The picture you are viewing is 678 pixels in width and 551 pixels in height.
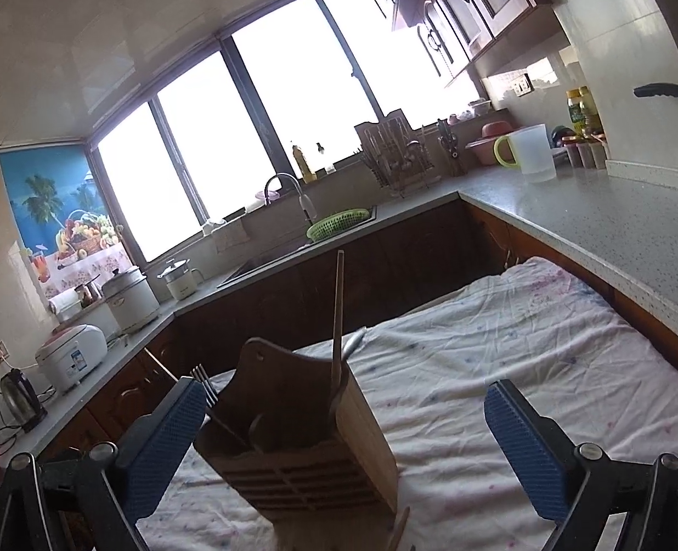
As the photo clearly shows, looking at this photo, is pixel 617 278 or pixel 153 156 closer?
pixel 617 278

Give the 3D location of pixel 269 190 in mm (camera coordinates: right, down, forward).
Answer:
(-401, -490, 1887)

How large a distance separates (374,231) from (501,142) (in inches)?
23.62

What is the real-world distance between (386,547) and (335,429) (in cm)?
13.3

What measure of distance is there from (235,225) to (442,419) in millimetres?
1809

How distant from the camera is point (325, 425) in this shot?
0.25 meters

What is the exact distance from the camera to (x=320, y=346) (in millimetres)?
639

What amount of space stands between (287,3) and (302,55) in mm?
415

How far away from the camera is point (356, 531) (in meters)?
0.25

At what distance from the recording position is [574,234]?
465 millimetres

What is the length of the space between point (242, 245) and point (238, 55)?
1.25 metres

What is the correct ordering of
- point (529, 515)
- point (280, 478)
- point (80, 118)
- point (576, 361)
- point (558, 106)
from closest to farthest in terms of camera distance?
1. point (529, 515)
2. point (280, 478)
3. point (576, 361)
4. point (558, 106)
5. point (80, 118)

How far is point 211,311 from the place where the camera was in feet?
4.96

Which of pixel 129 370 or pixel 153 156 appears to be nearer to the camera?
pixel 129 370

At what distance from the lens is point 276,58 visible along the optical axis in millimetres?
1774

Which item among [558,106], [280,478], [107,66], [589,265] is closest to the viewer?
[280,478]

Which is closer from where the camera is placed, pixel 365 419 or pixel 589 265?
pixel 365 419

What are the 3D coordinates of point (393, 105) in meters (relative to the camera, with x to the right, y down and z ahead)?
(0.319, -1.007, 1.800)

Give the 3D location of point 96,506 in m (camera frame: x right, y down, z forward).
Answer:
(-0.049, 0.046, 0.043)

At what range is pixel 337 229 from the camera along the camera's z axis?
144.3 centimetres

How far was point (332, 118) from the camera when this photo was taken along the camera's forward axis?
6.122 feet

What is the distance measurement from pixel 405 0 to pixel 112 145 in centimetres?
224.2

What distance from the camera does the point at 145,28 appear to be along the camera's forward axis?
1250mm
